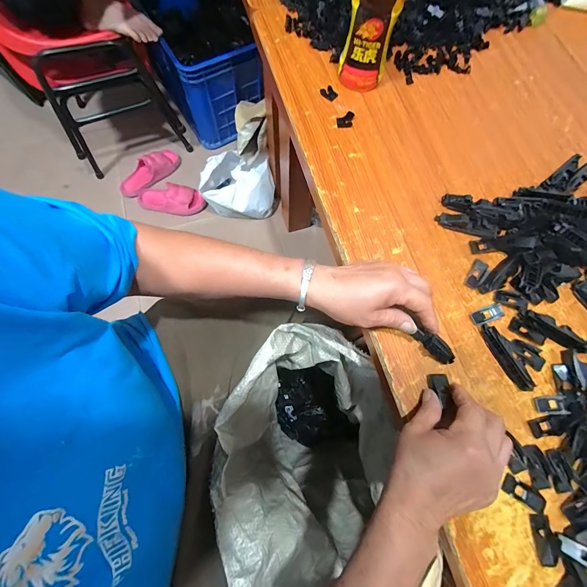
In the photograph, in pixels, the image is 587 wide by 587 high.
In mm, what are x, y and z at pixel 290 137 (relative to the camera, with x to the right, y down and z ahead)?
(-8, -421, 801)

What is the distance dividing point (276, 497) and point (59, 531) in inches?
11.66

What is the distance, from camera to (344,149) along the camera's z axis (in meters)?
0.435

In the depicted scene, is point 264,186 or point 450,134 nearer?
point 450,134

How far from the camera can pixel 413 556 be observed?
0.761ft

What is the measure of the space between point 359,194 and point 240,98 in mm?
859

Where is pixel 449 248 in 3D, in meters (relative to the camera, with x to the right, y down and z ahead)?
(0.205, -0.059, 0.390)

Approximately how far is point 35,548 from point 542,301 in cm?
53.5

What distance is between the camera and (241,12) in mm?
990

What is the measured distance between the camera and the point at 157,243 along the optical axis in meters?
0.322

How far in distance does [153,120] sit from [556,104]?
50.64 inches

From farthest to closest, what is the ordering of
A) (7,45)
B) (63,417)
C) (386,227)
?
(7,45) > (386,227) > (63,417)

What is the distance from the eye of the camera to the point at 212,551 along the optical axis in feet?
1.232

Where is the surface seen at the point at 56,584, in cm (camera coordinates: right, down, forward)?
(-15.8, 19.4, 19.8)

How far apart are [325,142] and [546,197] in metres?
0.306

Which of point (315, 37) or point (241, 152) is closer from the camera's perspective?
point (315, 37)

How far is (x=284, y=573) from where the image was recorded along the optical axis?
1.237 ft

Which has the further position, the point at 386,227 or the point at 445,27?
the point at 445,27

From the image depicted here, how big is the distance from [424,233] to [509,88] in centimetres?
31.6

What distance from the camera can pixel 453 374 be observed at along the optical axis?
34.0cm

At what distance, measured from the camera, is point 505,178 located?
1.398 ft

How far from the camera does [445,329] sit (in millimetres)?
359

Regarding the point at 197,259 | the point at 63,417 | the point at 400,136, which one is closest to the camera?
the point at 63,417
